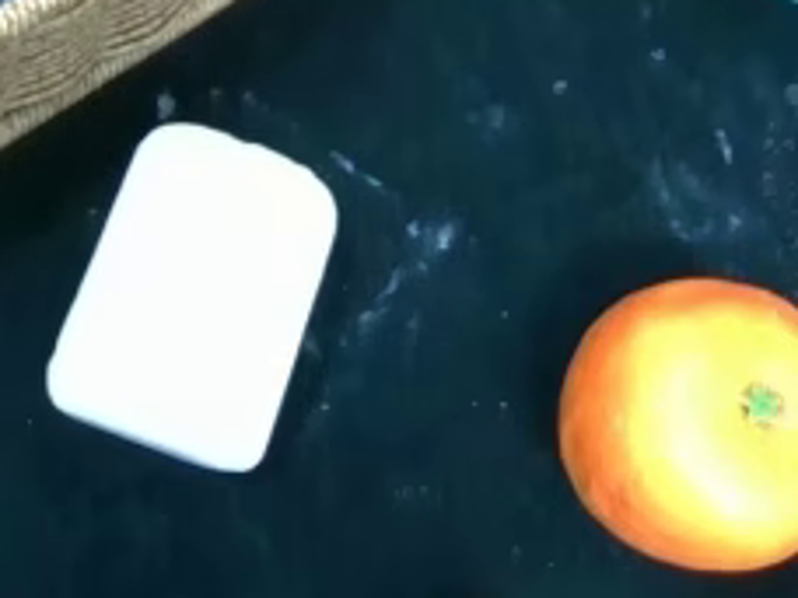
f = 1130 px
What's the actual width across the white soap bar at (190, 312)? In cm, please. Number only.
5.9
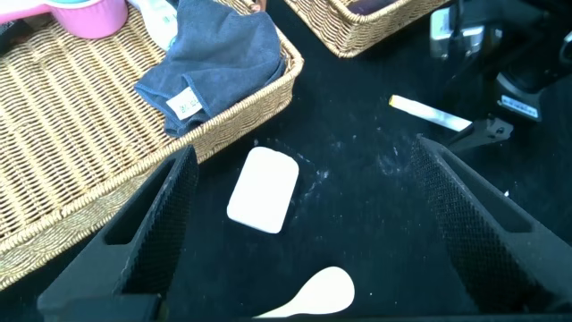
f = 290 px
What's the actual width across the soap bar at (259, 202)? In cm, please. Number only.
5.8
